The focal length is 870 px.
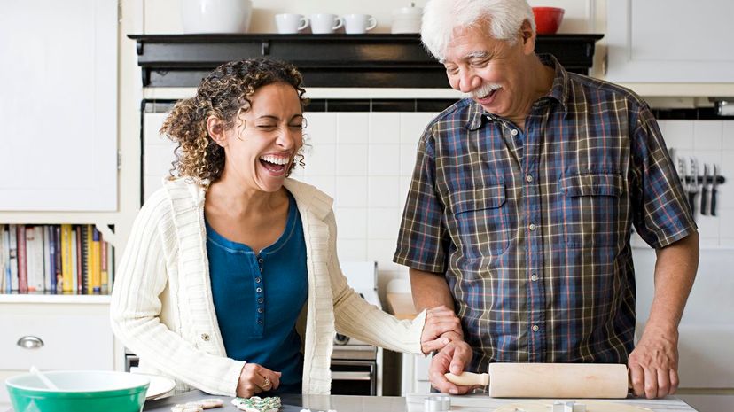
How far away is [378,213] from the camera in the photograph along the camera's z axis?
347cm

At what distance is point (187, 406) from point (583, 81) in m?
1.03

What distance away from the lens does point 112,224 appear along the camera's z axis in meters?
3.48

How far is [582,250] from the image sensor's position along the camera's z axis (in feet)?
5.54

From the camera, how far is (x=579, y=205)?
1698mm

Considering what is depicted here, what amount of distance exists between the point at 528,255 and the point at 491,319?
148 mm

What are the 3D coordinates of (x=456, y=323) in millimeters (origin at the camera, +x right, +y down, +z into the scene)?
(174, 230, 1691)

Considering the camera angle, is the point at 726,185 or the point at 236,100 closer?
the point at 236,100

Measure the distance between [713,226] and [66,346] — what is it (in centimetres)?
261

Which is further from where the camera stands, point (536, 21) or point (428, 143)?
point (536, 21)

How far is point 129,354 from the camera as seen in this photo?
315 centimetres

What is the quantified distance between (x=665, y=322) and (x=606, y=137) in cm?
38

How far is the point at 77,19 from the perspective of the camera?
344 cm

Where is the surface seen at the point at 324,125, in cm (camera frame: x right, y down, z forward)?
(-17, -32, 345)

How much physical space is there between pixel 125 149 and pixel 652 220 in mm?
2341

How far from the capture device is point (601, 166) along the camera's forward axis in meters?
1.71

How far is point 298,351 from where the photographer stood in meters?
1.69

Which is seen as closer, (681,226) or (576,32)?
(681,226)

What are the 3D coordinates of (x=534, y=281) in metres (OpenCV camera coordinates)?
(0.33, 0.15, 1.69)

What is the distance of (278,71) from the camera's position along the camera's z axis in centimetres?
164

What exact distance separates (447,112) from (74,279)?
91.7 inches
